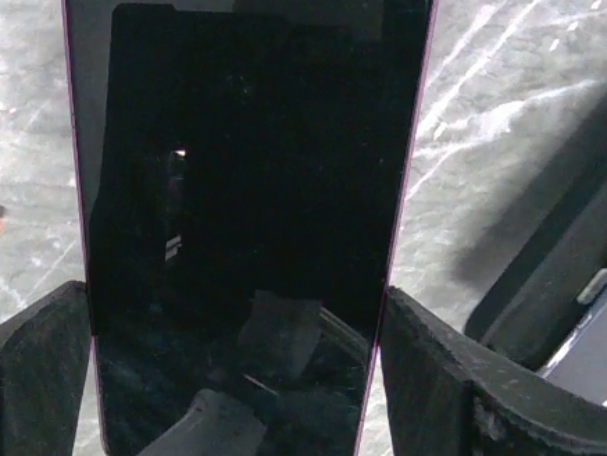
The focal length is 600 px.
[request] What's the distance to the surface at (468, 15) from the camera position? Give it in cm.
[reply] 21.0 cm or so.
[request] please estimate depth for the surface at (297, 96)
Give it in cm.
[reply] Roughly 11.9 cm from the viewpoint.
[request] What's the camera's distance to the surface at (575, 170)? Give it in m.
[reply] Approximately 0.273 m.
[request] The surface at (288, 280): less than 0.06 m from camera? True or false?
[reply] False
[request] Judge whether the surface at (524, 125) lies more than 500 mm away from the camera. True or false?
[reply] False
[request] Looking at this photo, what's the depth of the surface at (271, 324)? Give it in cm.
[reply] The camera is 14.3 cm from the surface at (271, 324).
